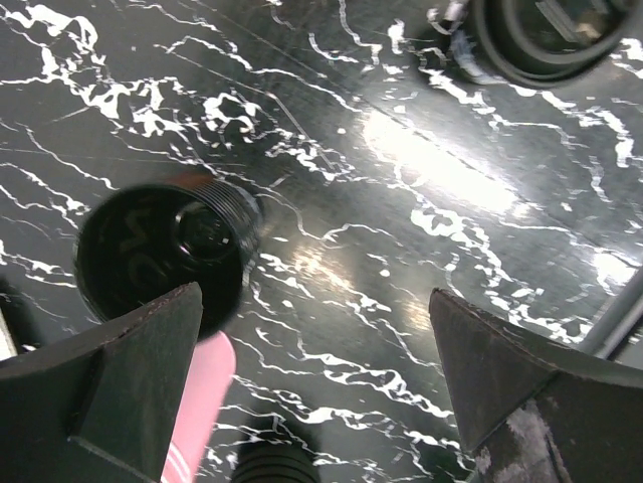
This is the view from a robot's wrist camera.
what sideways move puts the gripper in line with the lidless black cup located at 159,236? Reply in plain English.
Close to 11 centimetres to the left.
